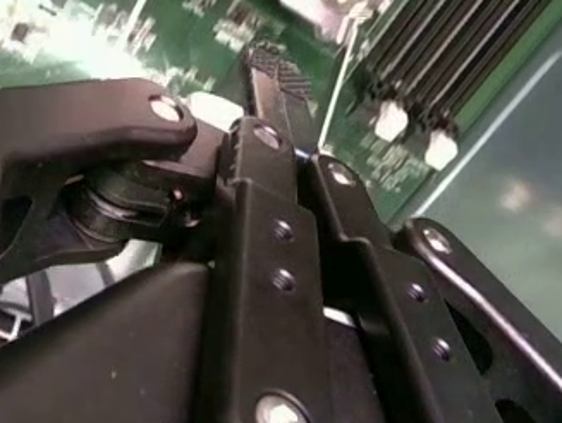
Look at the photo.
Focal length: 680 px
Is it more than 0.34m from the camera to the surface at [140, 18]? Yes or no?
No.
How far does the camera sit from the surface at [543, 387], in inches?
4.4in.
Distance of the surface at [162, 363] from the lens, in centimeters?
7.5cm.
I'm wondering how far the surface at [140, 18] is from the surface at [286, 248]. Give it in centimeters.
13.1cm.
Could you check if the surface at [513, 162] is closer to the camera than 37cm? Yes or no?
Yes.
